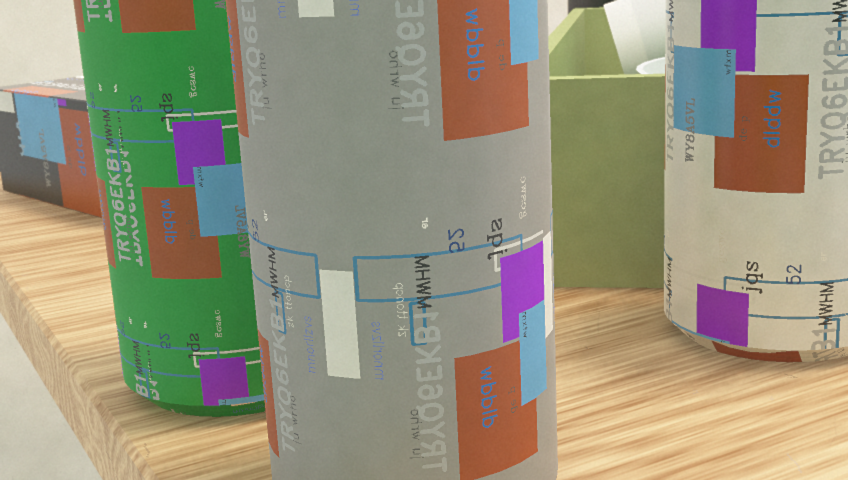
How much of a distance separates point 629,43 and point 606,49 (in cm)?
11.8

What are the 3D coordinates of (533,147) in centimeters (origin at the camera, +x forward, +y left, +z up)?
(21.7, -2.2, 1.8)

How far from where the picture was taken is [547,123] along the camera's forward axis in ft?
0.735

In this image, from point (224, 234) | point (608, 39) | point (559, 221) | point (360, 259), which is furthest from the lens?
point (608, 39)

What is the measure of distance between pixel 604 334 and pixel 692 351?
0.030m

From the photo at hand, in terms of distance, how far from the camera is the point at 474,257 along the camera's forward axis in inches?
8.30

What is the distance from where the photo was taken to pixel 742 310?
12.32 inches

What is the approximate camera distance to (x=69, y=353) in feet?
1.171

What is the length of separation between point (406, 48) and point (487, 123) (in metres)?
0.022

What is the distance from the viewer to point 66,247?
490 mm

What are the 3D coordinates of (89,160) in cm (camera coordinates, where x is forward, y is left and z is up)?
(53.3, 16.3, 3.9)

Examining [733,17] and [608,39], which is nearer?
[733,17]

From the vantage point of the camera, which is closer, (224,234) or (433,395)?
(433,395)

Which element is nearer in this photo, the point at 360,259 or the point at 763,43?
the point at 360,259

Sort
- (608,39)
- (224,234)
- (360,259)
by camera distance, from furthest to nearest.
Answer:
(608,39), (224,234), (360,259)

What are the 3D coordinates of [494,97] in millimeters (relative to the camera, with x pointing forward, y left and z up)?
(206, -13, 27)

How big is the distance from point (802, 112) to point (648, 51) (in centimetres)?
33.2

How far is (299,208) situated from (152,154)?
0.271ft

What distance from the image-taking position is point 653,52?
61.6 centimetres

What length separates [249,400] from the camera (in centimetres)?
29.5

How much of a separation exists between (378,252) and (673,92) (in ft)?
0.480

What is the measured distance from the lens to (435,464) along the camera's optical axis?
0.219m

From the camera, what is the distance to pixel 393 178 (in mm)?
203
